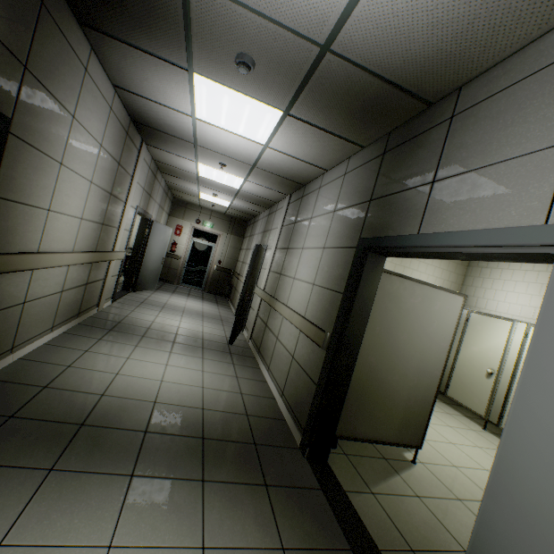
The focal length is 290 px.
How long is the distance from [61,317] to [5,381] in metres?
1.41

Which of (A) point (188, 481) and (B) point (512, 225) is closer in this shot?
(B) point (512, 225)

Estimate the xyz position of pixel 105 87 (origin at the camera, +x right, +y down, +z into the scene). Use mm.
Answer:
(-2018, -2241, 3360)

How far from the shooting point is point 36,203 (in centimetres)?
265

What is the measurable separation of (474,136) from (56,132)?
3471mm

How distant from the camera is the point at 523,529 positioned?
100cm

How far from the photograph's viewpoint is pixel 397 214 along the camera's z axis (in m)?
2.41

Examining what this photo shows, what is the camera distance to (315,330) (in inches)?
125

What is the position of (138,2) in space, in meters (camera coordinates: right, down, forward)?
(-1.03, -2.03, 2.11)

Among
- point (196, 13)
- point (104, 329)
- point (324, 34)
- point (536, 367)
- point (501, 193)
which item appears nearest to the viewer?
point (536, 367)

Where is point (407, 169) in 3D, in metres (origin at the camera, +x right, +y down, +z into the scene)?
(1.11, -0.92, 2.43)

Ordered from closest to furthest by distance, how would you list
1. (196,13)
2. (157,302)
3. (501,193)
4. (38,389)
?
(501,193) → (196,13) → (38,389) → (157,302)

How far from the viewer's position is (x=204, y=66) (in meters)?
2.64

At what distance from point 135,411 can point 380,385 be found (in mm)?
2454

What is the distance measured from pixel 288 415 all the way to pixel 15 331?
3.02 metres

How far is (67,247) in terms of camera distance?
3.51 m

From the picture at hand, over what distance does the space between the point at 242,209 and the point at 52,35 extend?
7174mm

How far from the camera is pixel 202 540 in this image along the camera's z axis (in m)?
1.70

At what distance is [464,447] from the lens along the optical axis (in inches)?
158

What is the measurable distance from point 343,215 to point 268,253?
135 inches

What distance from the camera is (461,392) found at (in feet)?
17.9

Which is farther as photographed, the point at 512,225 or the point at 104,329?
the point at 104,329

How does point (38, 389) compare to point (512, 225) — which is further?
point (38, 389)
